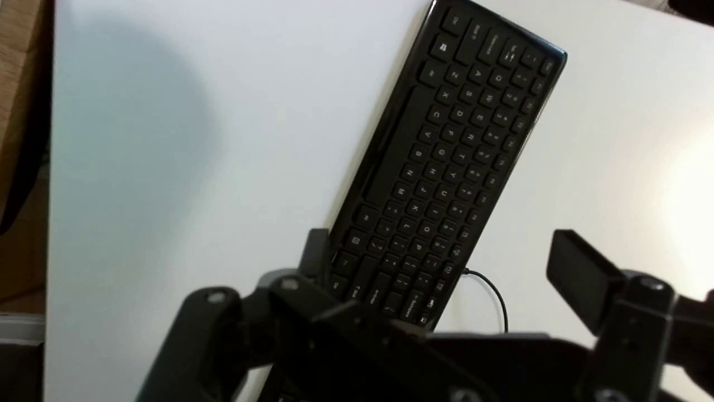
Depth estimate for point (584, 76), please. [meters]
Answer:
0.41 m
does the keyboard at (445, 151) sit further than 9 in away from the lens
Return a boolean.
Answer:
True
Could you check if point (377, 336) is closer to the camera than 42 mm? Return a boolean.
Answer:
False
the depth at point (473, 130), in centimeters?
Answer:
38 cm
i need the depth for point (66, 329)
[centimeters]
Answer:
37 cm
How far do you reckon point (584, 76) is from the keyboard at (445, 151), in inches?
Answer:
7 in
